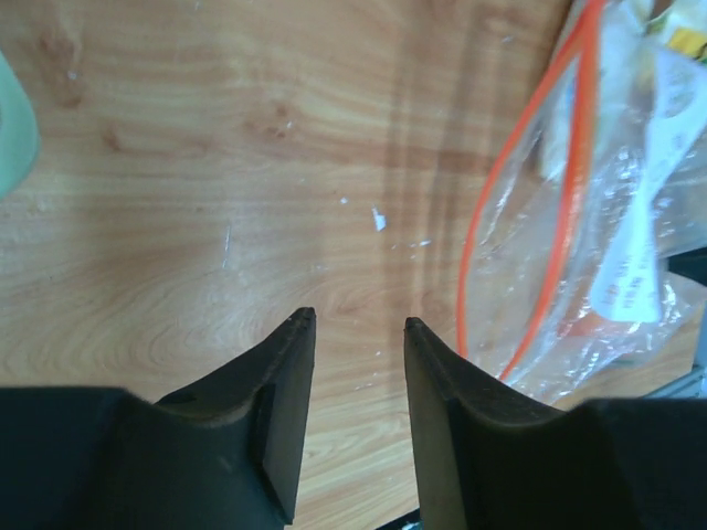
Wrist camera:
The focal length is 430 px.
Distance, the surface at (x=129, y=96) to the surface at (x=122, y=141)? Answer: ~1.9 cm
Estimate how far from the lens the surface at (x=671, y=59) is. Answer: ~20.5 cm
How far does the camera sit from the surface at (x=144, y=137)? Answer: ~18.2 cm
